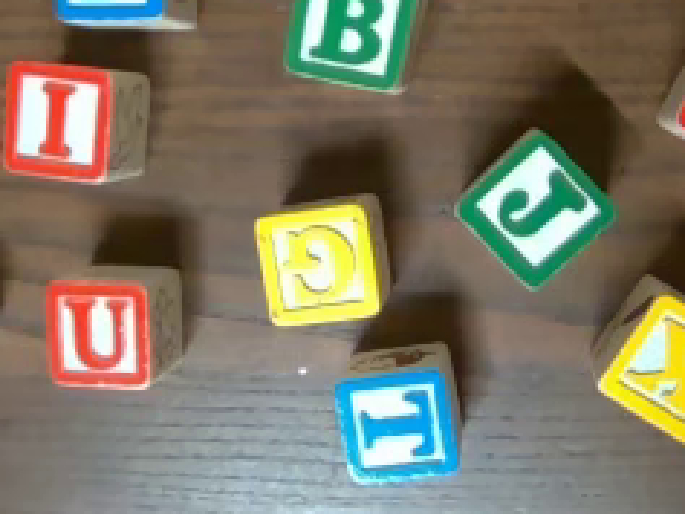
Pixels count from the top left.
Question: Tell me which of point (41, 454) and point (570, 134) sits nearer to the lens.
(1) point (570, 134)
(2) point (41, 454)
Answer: (1)

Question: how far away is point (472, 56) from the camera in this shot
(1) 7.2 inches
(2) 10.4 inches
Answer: (2)

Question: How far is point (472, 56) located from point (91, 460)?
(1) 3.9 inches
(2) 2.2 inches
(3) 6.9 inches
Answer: (3)

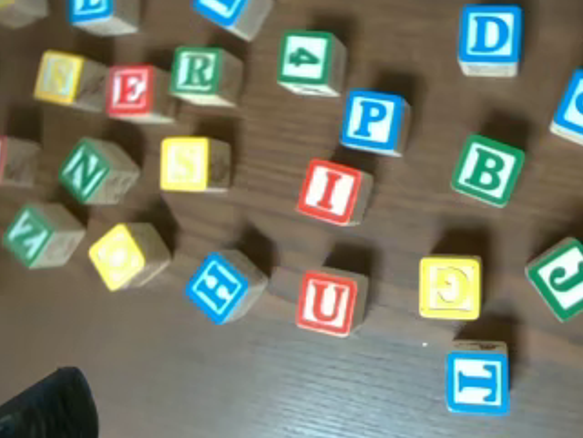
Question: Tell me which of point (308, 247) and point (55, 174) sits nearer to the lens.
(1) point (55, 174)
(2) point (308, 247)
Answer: (2)

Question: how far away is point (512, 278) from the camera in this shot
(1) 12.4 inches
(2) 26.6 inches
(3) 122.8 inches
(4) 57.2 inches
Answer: (1)

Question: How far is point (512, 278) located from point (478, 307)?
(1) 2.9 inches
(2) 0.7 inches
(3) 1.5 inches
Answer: (3)

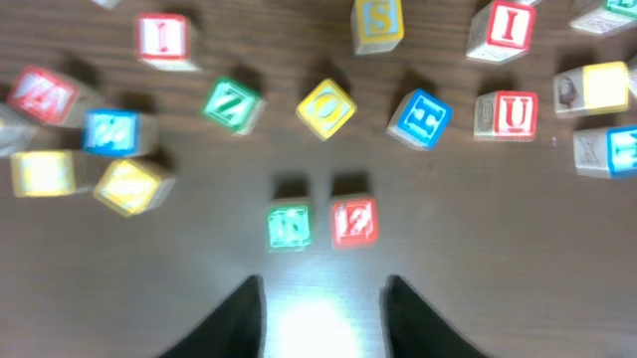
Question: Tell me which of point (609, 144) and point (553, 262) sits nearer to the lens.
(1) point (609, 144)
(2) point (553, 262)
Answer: (1)

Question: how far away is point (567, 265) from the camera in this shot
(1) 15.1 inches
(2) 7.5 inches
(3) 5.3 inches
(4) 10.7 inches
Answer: (4)

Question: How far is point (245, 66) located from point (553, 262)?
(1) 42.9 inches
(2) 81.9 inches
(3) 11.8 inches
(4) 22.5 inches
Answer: (3)

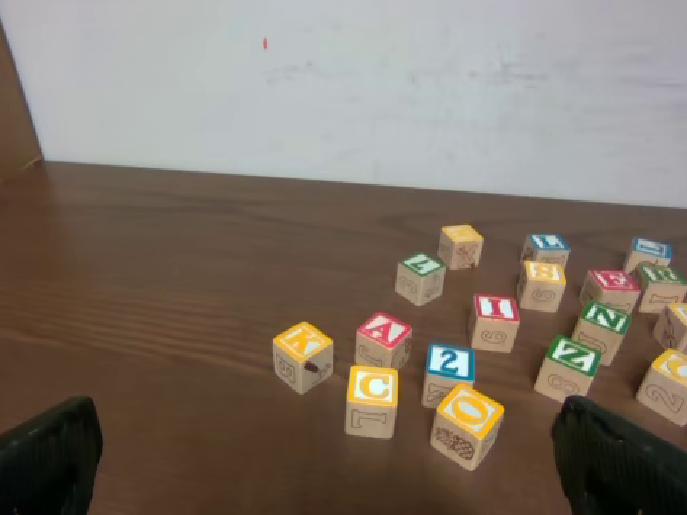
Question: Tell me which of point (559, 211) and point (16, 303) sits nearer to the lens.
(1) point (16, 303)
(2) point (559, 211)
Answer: (1)

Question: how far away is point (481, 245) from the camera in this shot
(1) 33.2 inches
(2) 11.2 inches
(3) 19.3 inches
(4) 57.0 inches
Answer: (3)

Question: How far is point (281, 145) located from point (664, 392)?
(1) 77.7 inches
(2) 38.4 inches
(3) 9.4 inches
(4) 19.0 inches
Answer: (4)

